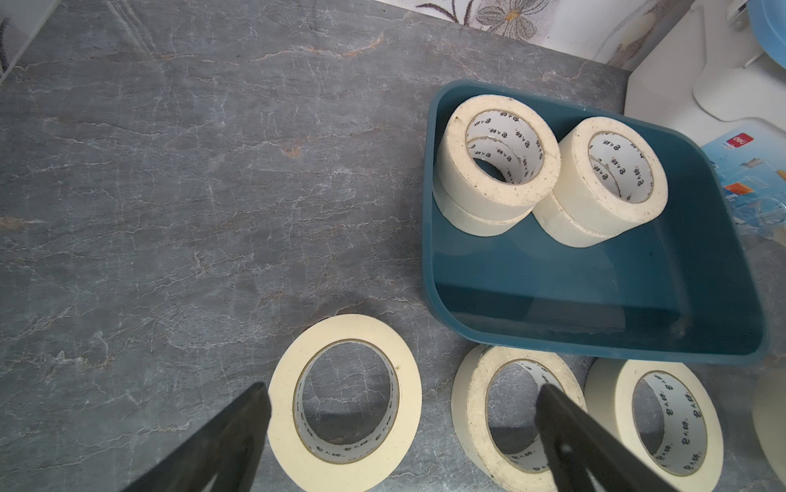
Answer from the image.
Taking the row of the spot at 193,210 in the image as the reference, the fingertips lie below it.
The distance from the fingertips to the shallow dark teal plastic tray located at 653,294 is 39 centimetres.
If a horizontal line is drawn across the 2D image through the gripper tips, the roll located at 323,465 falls below it.
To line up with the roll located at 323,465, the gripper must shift left.
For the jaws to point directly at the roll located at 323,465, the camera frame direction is down.
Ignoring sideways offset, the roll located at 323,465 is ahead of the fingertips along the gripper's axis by 4 centimetres.
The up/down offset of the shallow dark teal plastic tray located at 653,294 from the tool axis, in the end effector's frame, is 11 centimetres down.
